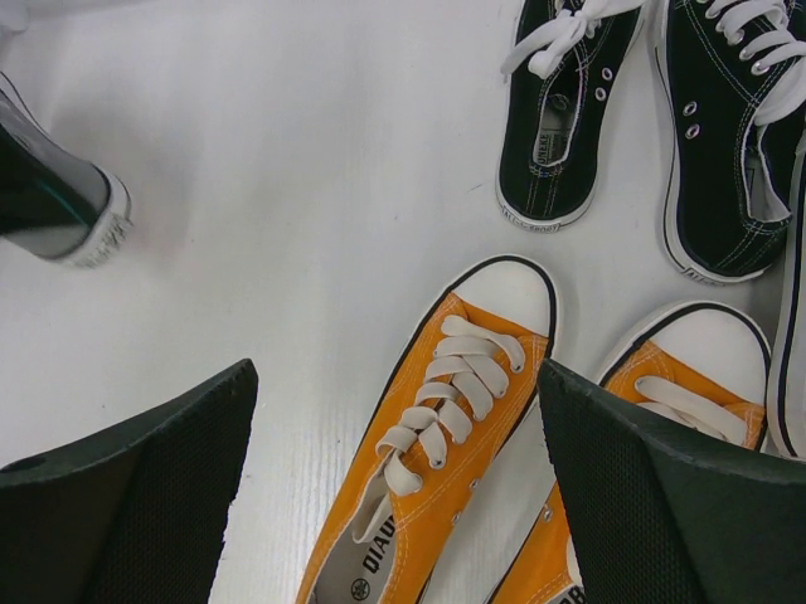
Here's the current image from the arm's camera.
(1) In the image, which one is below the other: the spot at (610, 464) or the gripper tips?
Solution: The spot at (610, 464)
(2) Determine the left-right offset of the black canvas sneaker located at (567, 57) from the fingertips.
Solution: 10.0 cm to the right
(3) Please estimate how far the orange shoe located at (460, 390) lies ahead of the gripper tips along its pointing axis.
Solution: 5.3 cm
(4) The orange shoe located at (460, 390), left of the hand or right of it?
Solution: Right
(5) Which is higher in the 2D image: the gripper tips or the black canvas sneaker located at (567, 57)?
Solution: The black canvas sneaker located at (567, 57)
